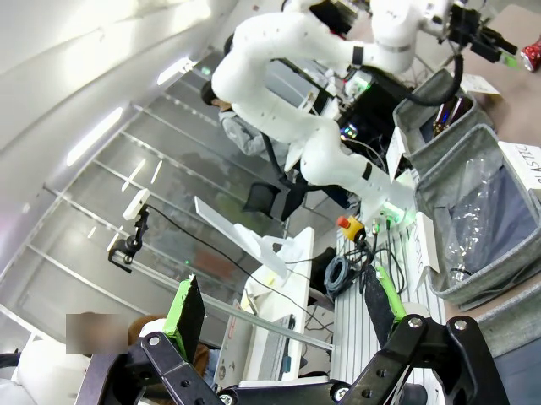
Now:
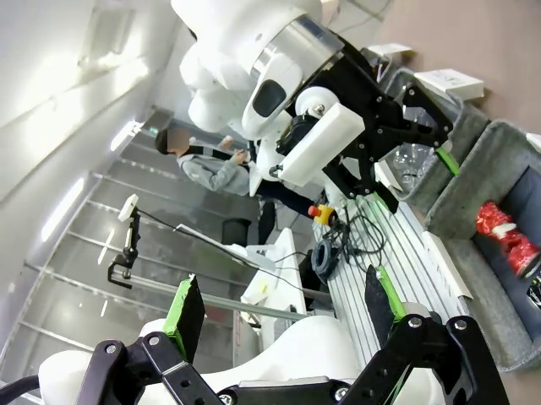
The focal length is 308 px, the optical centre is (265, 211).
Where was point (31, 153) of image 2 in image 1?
[66, 82]
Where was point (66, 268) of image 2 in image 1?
[84, 197]
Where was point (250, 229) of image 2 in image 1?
[277, 197]
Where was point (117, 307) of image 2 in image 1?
hidden
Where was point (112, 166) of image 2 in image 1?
[155, 101]
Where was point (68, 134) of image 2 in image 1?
[113, 64]
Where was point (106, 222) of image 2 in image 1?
[135, 156]
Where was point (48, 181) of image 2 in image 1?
[83, 109]
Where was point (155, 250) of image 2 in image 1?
[180, 193]
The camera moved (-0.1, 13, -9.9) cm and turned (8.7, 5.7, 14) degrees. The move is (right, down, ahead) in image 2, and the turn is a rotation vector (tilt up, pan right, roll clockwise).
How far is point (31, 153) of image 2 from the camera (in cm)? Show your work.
In image 1: (66, 82)
Lens distortion: too large to triangulate
Depth ≈ 175.3 cm
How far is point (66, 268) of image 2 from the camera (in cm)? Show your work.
In image 1: (84, 197)
Lens distortion: too large to triangulate
Depth ≈ 219.4 cm
